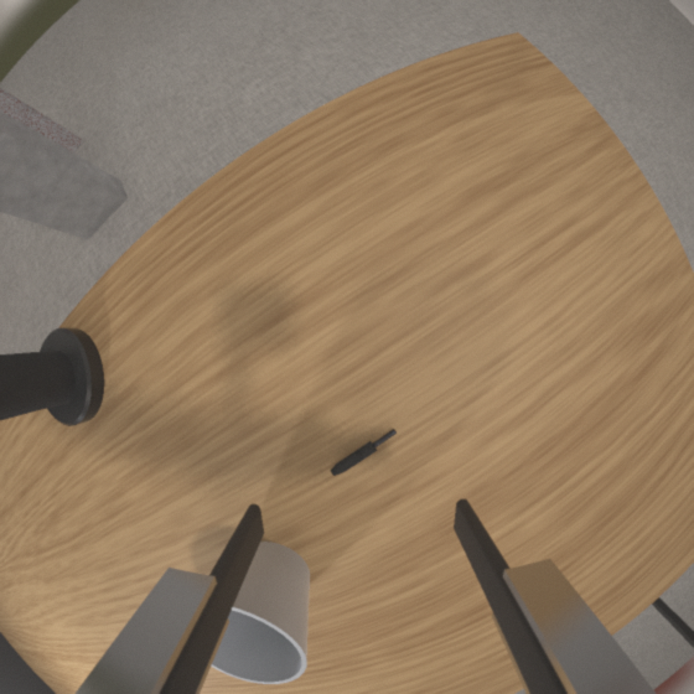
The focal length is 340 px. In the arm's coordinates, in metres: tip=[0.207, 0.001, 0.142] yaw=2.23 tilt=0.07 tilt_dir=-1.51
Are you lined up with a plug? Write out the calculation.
Plug: at (360, 454)
Where the gripper would land: (365, 450)
Error right in the picture ≈ -0.003 m
Error up in the picture ≈ -0.003 m
Picture right, in the arm's axes = (cos(yaw), sin(yaw)) = (cos(2.23), sin(2.23)) = (-0.612, 0.790)
Picture up, in the arm's axes = (-sin(yaw), cos(yaw)) = (-0.790, -0.612)
Move = error right × picture right + error up × picture up = -0.003 × (-0.612, 0.790) + (-0.003) × (-0.790, -0.612) = (0.004, -0.001) m
New position = tip + move = (0.207, 0.001) + (0.004, -0.001) = (0.211, 0.000) m
Length of the move = √(0.004² + (-0.001)²) = 0.004 m
Lined up (within 0.02 m)? 0.004 < 0.02, so yes
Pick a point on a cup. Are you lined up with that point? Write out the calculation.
Cup: at (276, 606)
Where the gripper would land: (365, 450)
Error right in the picture ≈ -0.051 m
Error up in the picture ≈ -0.083 m
Picture right, in the arm's axes = (cos(yaw), sin(yaw)) = (cos(2.23), sin(2.23)) = (-0.612, 0.790)
Picture up, in the arm's axes = (-sin(yaw), cos(yaw)) = (-0.790, -0.612)
Move = error right × picture right + error up × picture up = -0.051 × (-0.612, 0.790) + (-0.083) × (-0.790, -0.612) = (0.097, 0.011) m
New position = tip + move = (0.207, 0.001) + (0.097, 0.011) = (0.304, 0.012) m
Length of the move = √(0.097² + 0.011²) = 0.098 m
Lined up (within 0.02 m)? 0.098 ≥ 0.02, so no
